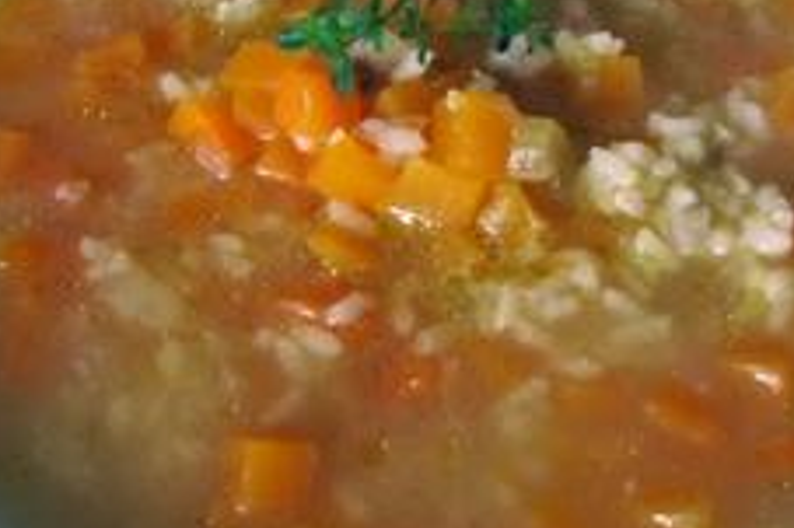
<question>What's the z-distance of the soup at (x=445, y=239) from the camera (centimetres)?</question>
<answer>The depth is 41.8 cm.</answer>
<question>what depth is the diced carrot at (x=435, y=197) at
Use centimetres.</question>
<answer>Roughly 41.6 cm from the viewpoint.</answer>
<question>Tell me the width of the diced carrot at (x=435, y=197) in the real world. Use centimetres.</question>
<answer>About 1.1 cm, judging by the image.</answer>
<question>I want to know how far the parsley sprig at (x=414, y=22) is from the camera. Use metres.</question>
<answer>Roughly 0.439 m.</answer>
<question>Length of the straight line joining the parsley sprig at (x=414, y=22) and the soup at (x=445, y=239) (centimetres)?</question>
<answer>It's about 4.4 cm.</answer>
